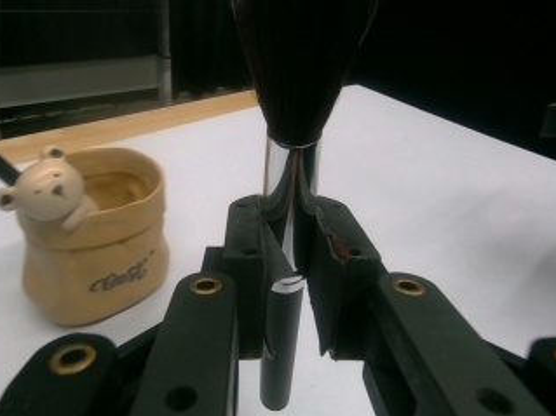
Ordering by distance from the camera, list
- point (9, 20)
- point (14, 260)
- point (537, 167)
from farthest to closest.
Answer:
point (9, 20)
point (537, 167)
point (14, 260)

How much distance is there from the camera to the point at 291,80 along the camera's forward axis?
70 millimetres

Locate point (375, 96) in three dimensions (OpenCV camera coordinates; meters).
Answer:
(0.158, -0.182, 0.632)

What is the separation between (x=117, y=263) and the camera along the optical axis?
195 mm

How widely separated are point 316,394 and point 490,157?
1.372 ft

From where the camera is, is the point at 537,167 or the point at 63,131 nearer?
the point at 63,131

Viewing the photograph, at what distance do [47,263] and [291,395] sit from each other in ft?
0.468

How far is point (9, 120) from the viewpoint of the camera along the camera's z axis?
1.681m

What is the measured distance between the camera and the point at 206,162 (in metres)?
0.380

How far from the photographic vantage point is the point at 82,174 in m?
0.221

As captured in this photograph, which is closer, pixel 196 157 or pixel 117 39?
pixel 196 157

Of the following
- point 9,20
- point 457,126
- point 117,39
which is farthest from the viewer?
point 117,39

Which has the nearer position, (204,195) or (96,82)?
(204,195)

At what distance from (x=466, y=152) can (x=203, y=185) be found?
348mm

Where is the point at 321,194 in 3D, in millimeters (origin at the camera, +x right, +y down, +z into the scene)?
(41, -13, 368)

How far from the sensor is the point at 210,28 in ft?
6.816

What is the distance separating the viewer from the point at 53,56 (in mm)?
1383

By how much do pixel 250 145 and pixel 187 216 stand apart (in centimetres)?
14.9

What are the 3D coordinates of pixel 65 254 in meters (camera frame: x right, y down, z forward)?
(-0.104, 0.023, 0.177)

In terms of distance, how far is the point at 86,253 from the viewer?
0.180 metres

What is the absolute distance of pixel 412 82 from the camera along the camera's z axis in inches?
35.53

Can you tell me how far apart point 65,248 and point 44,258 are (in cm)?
1.7

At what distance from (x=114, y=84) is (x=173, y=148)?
4.753 ft
